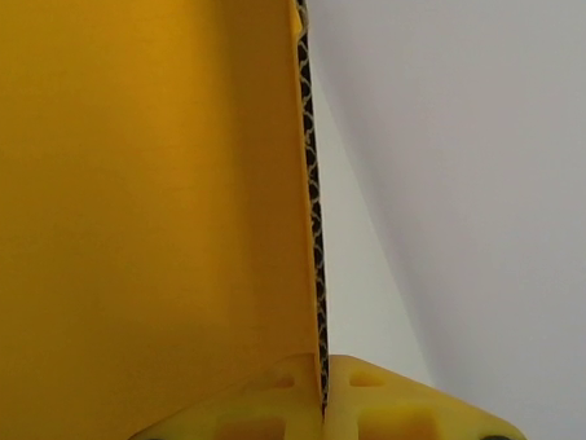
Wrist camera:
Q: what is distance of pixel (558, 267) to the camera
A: 449mm.
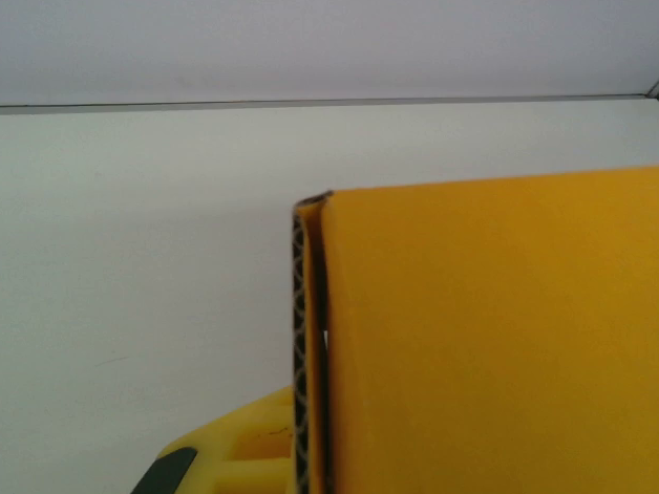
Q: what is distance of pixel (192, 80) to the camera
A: 479mm.
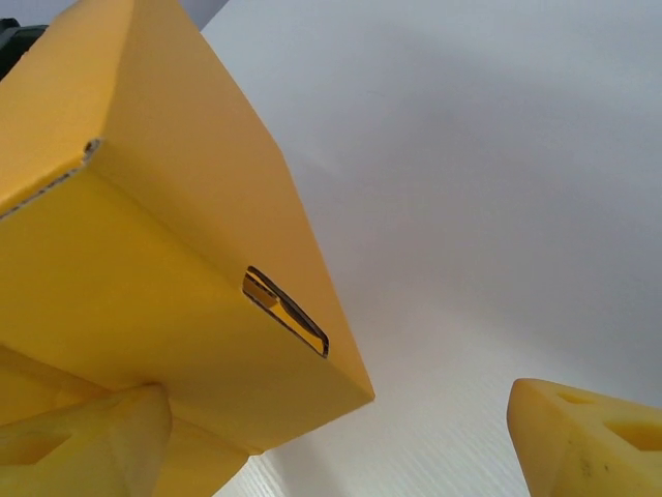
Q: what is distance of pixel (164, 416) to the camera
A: 92mm.
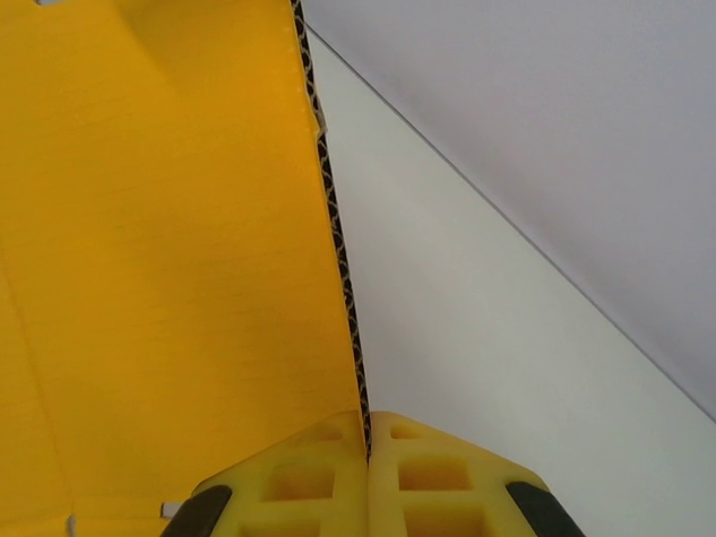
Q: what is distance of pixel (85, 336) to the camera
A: 122mm.
